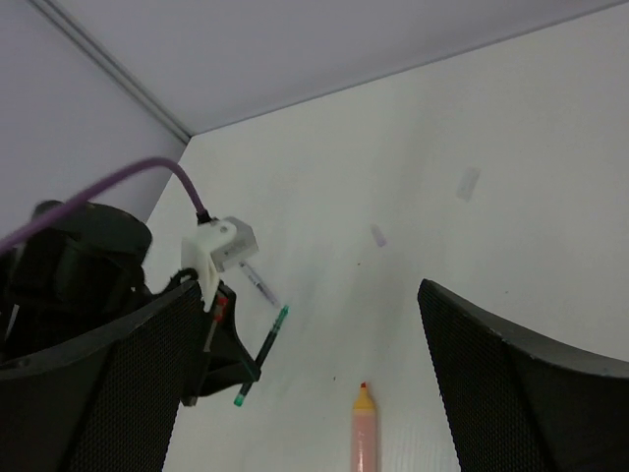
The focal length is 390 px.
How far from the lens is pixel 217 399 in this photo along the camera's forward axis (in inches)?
18.53

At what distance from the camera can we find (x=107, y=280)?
0.788ft

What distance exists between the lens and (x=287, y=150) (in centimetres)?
68.2

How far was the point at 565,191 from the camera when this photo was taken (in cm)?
38.3

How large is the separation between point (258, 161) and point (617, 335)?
0.57 m

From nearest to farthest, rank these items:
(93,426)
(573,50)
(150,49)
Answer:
(93,426), (573,50), (150,49)

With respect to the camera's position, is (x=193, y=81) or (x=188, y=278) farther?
(x=193, y=81)

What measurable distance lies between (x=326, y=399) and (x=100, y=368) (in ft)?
1.15

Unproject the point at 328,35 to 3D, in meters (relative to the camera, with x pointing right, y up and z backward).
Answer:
(0.027, 0.337, -0.639)

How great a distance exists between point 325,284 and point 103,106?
2.153ft

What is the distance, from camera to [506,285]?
365mm

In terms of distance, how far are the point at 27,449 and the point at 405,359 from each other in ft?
1.16

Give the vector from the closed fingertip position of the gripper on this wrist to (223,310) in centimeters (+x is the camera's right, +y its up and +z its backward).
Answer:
(-7.1, -3.9, -16.4)

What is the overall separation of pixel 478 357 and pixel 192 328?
0.314 ft

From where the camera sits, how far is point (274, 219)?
597 millimetres

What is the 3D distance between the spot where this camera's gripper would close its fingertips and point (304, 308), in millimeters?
333

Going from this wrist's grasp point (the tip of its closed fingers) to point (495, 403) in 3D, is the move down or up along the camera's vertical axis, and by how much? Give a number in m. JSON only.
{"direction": "down", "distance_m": 0.018}

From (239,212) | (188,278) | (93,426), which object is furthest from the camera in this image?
(239,212)

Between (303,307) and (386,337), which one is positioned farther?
(303,307)

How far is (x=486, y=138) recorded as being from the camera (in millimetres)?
469

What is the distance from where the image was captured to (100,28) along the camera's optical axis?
0.74m

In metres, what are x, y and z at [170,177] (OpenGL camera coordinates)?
(-0.345, 0.144, -0.929)

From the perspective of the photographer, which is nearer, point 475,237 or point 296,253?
point 475,237

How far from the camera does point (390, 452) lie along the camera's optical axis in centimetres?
34.0

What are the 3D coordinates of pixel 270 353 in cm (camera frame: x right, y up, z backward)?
(-5.1, -14.1, -46.5)

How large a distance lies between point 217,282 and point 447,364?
21.4 cm

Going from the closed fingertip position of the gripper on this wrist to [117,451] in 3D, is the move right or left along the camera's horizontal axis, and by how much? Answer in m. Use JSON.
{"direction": "left", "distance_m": 0.043}
